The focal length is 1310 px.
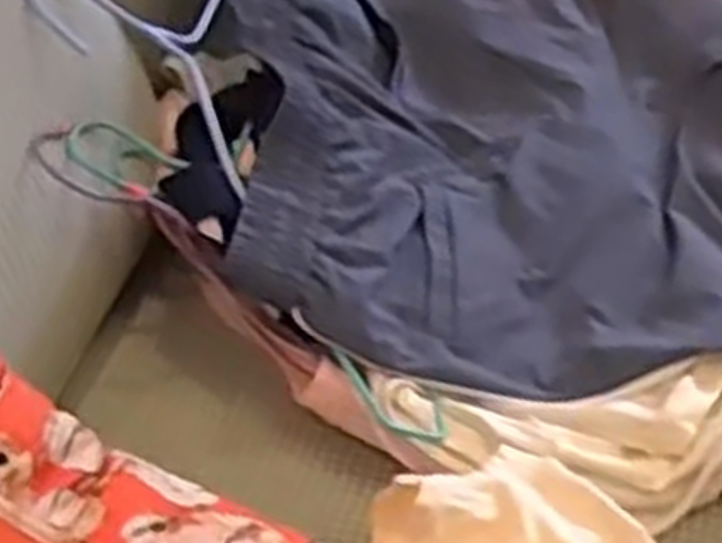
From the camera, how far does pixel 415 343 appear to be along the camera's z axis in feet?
2.422

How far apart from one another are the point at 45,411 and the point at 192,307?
22.8cm

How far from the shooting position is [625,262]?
821 millimetres

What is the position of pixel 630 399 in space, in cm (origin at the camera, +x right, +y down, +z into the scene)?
(15.1, 7.2, 72.4)

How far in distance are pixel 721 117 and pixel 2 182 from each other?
0.489 metres

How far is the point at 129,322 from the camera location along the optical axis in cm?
84.7

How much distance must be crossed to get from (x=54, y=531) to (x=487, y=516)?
0.200 meters

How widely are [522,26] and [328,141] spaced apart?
0.809 ft

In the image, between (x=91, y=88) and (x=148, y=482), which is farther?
(x=91, y=88)

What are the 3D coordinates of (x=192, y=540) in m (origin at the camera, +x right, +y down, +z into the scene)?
(-0.079, 0.127, 0.623)

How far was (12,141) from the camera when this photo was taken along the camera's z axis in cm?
72.7

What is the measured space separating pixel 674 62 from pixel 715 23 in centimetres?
5.2

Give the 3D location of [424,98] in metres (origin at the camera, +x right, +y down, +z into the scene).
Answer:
(0.046, -0.125, 0.951)

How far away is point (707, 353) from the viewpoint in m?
0.743

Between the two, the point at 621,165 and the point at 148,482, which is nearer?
the point at 148,482

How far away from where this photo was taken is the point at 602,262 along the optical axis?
0.821 metres

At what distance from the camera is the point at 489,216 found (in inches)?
33.16

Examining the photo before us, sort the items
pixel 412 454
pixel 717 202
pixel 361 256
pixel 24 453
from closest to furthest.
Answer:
pixel 24 453 < pixel 412 454 < pixel 361 256 < pixel 717 202

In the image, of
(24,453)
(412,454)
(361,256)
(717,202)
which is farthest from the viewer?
(717,202)

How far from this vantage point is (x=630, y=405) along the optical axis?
0.722 meters

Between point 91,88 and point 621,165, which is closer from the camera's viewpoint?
point 91,88

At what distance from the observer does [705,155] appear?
0.887 metres

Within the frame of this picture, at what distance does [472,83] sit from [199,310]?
0.261 metres
